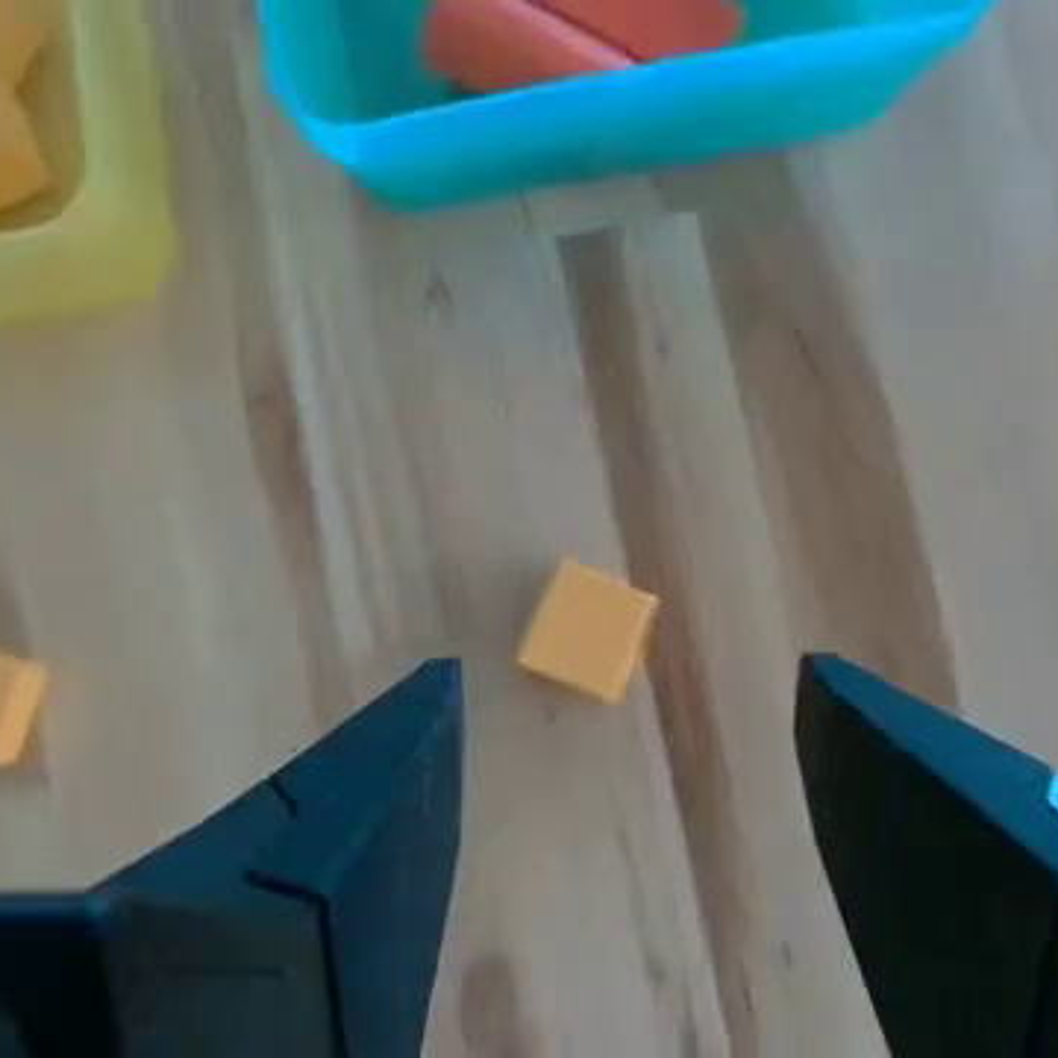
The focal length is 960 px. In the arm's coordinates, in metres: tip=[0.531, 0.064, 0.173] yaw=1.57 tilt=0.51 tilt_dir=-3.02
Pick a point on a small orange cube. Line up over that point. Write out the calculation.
Small orange cube: at (589, 633)
Where the gripper would land: (625, 678)
Gap right in the image ≈ -0.010 m
Gap up in the image ≈ 0.012 m
Image right, in the arm's axes = (cos(yaw), sin(yaw)) = (cos(1.57), sin(1.57)) = (0.001, 1.000)
Image up, in the arm's axes = (-sin(yaw), cos(yaw)) = (-1.000, 0.001)
Move = gap right × image right + gap up × image up = -0.010 × (0.001, 1.000) + 0.012 × (-1.000, 0.001) = (-0.012, -0.010) m
New position = tip + move = (0.531, 0.064) + (-0.012, -0.010) = (0.519, 0.054) m
Length of the move = √((-0.012)² + (-0.010)²) = 0.016 m
Already lined up (within 0.02 m)? 0.016 < 0.02, so yes
